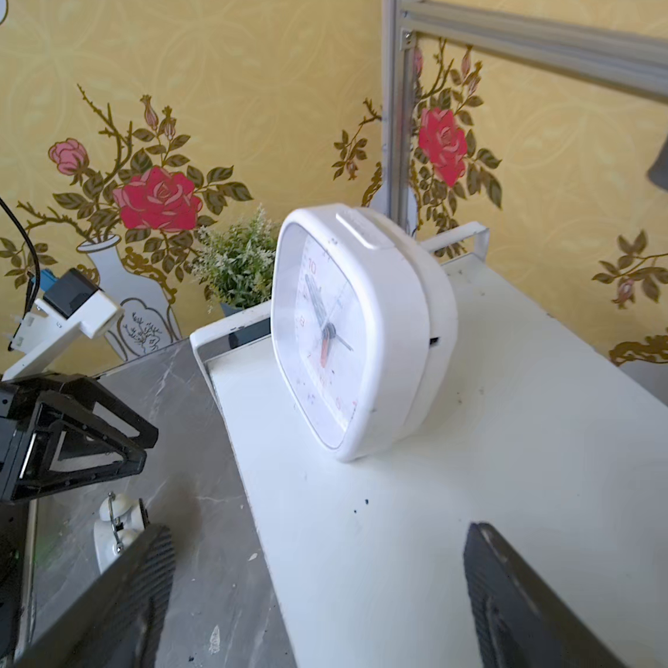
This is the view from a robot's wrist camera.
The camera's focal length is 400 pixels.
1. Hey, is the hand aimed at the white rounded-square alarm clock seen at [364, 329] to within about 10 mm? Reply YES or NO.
NO.
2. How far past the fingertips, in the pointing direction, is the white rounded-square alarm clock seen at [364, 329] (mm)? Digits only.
54
